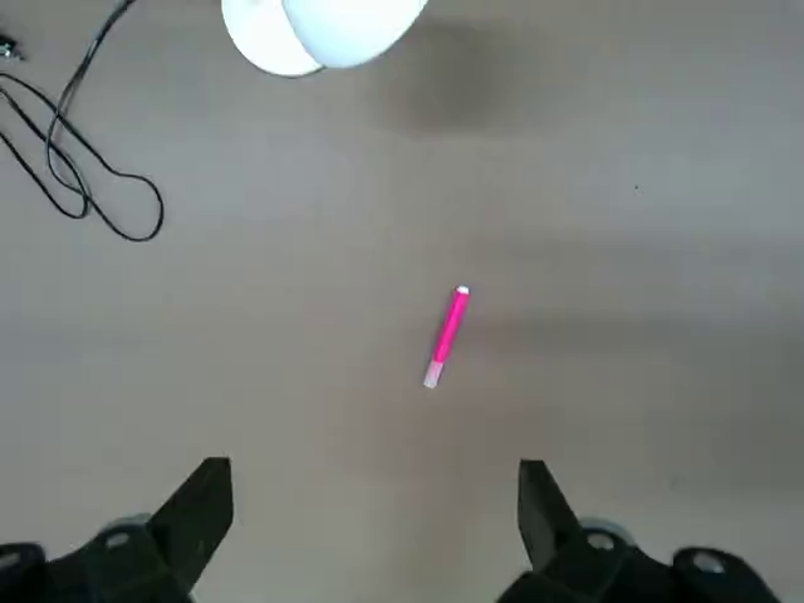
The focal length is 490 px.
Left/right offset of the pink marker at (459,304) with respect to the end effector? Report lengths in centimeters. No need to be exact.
Looks like 7 cm to the right.
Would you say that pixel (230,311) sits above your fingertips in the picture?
Yes.
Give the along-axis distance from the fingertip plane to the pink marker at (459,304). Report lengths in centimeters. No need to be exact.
About 44 cm.
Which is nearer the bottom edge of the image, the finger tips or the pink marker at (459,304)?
The finger tips are nearer the bottom of the image than the pink marker at (459,304).
